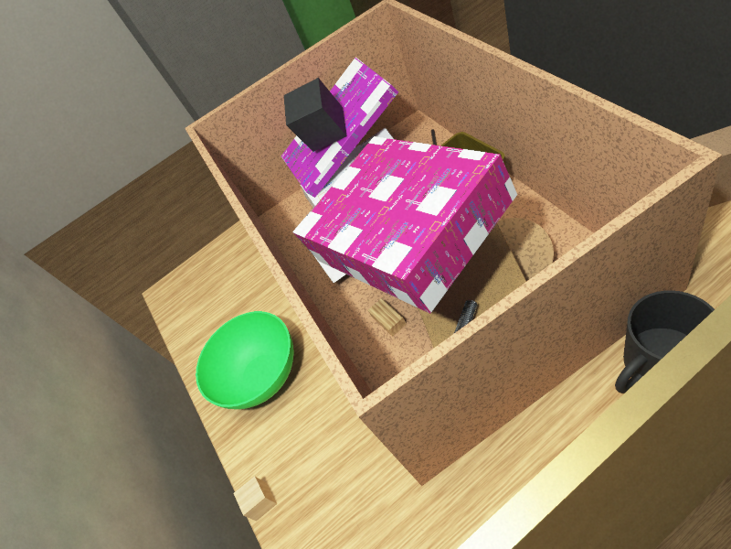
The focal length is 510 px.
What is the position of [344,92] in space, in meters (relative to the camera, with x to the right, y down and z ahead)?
(-0.033, -0.294, 0.832)

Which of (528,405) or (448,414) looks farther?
(528,405)

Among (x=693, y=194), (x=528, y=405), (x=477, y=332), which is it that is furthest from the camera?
(x=528, y=405)

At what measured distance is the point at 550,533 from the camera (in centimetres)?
35.0

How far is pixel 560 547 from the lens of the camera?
408 millimetres

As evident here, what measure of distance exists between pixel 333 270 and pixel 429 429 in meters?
0.334

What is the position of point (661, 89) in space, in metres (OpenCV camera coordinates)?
(0.521, -0.326, 0.905)

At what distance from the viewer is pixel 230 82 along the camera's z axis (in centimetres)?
237.9

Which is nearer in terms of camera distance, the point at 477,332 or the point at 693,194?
the point at 477,332

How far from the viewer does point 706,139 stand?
634 mm

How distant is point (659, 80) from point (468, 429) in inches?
28.69

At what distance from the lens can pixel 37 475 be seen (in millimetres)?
483

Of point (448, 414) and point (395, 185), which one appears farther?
point (395, 185)

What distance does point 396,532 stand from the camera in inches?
22.66

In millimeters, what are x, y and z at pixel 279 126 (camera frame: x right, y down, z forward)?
(-150, -256, 888)

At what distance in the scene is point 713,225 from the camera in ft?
2.182

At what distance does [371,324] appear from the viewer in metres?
0.748

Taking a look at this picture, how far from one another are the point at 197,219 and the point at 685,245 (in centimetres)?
241.4

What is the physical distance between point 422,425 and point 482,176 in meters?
0.251

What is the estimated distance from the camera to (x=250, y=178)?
36.32 inches

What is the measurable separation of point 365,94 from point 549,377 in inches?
19.46

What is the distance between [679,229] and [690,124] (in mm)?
516

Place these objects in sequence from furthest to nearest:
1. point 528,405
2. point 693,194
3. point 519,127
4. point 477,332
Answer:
1. point 519,127
2. point 528,405
3. point 693,194
4. point 477,332
